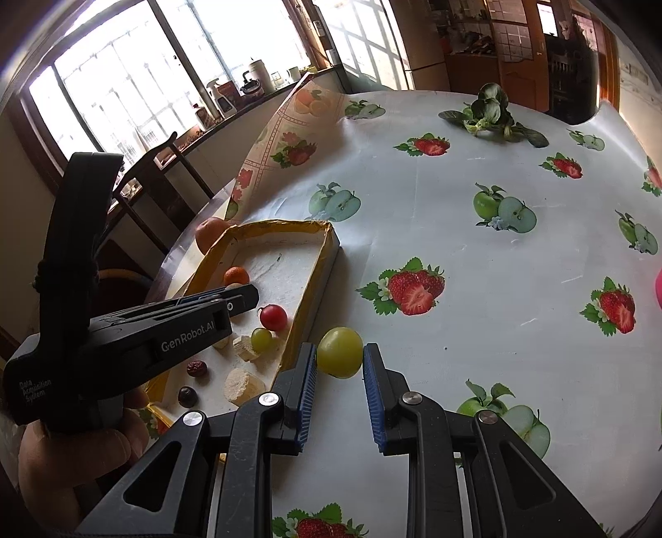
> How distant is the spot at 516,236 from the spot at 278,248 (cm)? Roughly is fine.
Approximately 33 centimeters.
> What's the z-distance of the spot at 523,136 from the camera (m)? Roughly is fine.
0.32 meters or so.
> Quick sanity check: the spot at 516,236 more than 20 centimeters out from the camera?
Yes.
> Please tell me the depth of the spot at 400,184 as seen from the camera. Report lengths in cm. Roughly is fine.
It's about 35 centimeters away.
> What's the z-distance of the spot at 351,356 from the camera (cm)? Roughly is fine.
Roughly 12 centimeters from the viewpoint.
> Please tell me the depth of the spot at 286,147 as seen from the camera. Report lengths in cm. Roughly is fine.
About 47 centimeters.
